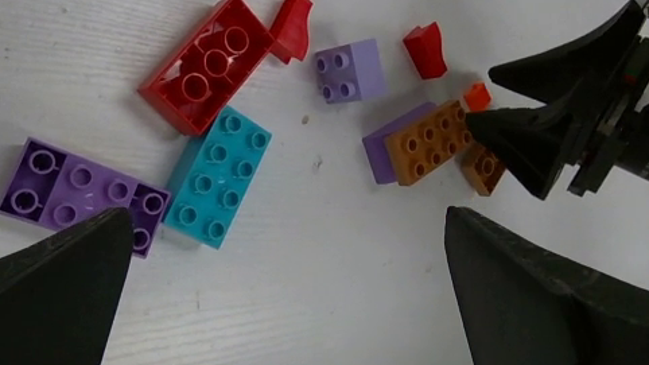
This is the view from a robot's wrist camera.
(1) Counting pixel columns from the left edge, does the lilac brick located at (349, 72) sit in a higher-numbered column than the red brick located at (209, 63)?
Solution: Yes
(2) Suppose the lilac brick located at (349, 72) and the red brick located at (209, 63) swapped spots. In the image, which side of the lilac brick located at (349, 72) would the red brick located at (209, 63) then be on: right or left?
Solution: Right
